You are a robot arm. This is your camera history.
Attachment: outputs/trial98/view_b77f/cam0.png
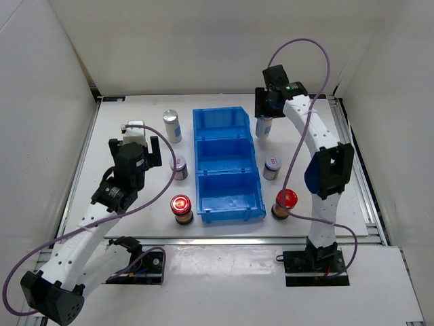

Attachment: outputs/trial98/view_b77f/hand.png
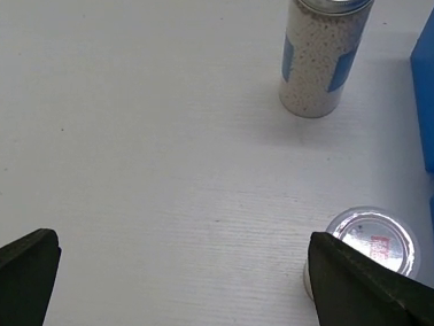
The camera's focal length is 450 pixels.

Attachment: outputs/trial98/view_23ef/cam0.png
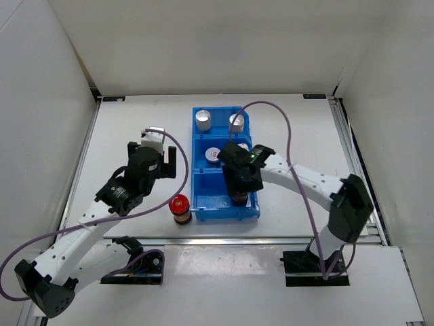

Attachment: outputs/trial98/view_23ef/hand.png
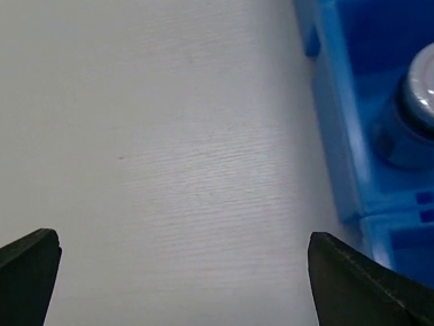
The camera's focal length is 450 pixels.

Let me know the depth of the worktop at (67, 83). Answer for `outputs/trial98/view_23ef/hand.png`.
415 millimetres
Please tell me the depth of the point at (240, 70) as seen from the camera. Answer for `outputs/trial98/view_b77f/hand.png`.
463 millimetres
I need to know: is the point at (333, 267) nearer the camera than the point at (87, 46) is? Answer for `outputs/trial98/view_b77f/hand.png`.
yes
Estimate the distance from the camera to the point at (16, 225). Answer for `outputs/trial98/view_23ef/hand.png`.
377 millimetres
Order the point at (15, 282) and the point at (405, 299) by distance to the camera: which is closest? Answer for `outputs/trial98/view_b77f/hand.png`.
the point at (405, 299)
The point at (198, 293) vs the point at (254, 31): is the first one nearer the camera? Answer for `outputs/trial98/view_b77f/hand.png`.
yes
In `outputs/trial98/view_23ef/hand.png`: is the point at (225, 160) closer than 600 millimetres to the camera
yes
